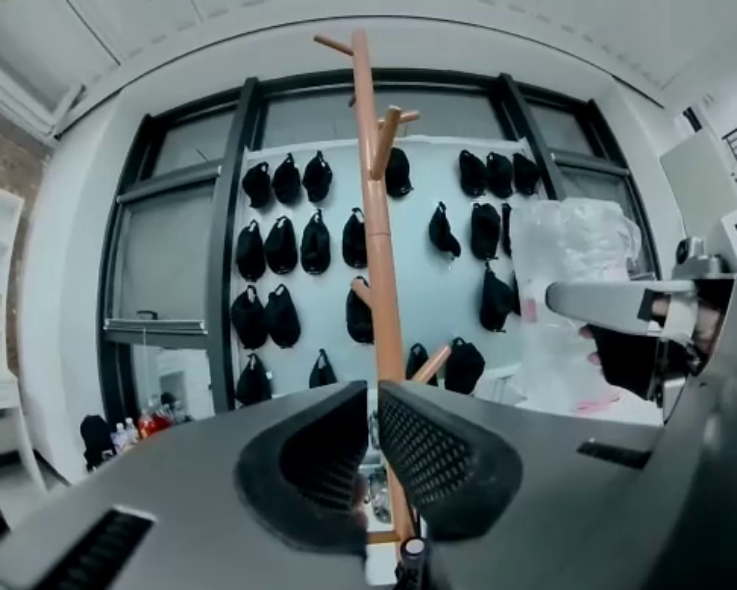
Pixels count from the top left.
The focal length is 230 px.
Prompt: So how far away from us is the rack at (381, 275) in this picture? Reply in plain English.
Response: Looking through the camera, the rack at (381, 275) is about 26.7 cm away.

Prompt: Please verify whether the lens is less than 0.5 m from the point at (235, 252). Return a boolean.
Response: false

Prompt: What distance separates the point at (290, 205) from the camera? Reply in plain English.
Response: Relative to the camera, the point at (290, 205) sits at a depth of 100.6 cm.

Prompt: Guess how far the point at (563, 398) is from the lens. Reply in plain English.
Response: Seen from the camera, the point at (563, 398) lies at a depth of 37.7 cm.

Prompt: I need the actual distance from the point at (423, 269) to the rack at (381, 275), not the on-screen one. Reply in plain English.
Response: The real-world distance between the point at (423, 269) and the rack at (381, 275) is approximately 75.2 cm.

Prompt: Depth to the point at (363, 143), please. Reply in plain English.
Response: In camera coordinates, the point at (363, 143) has a depth of 28.2 cm.

